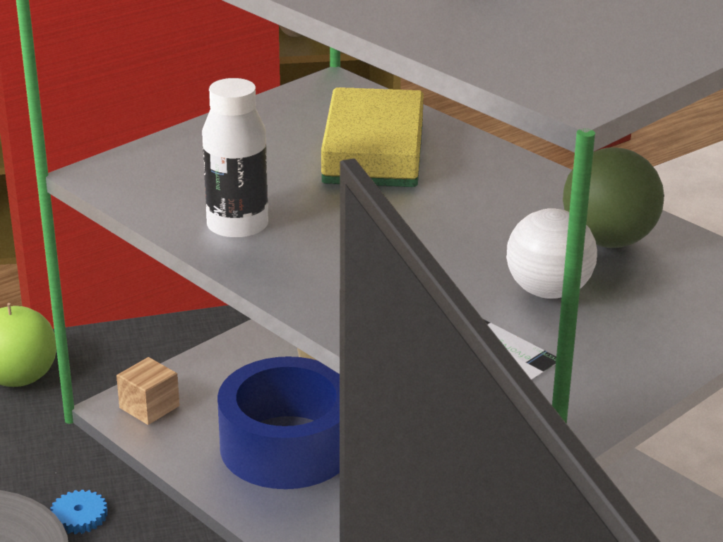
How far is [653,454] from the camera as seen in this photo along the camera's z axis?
1.197 meters

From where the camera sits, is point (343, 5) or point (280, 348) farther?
point (280, 348)

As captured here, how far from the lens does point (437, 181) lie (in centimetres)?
110.8

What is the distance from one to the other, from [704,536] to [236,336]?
0.434 meters

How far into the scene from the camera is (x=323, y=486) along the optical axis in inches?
44.93

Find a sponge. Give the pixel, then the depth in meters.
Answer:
[374, 135], 1.108 meters

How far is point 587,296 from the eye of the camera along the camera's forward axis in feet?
3.206

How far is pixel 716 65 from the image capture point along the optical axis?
0.772 m

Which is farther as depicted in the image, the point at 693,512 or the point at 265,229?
the point at 693,512

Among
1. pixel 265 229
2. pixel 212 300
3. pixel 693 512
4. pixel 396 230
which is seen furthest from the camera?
pixel 212 300

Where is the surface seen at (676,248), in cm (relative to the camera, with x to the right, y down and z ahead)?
(21.2, -1.5, 103.0)

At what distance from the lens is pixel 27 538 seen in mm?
1093

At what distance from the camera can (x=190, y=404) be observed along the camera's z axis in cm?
122.8

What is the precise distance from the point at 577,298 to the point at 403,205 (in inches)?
13.50

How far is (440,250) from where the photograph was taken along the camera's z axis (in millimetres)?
1025

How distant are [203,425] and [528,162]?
32.7 cm

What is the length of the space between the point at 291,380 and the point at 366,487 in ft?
1.329

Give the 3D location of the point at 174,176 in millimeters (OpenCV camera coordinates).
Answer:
(-136, -68, 1111)

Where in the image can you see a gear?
(80, 511)
